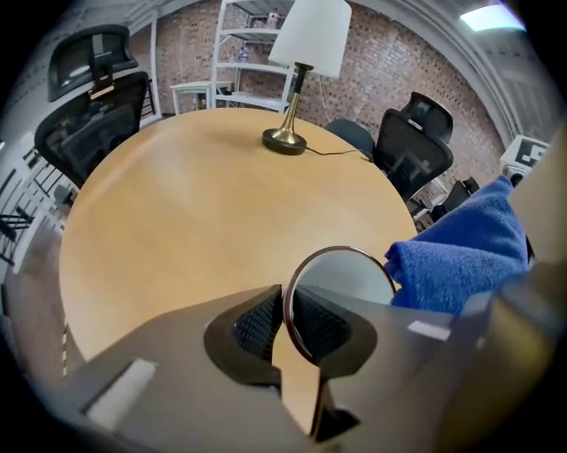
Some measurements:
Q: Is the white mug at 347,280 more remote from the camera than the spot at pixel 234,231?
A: no
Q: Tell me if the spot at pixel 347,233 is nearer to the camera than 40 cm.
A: yes
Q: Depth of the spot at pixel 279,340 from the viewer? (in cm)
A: around 12.2 cm
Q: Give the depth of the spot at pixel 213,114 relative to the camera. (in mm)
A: around 426 mm
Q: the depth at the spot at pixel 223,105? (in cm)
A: around 171.8 cm
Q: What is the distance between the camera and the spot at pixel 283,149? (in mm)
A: around 321 mm
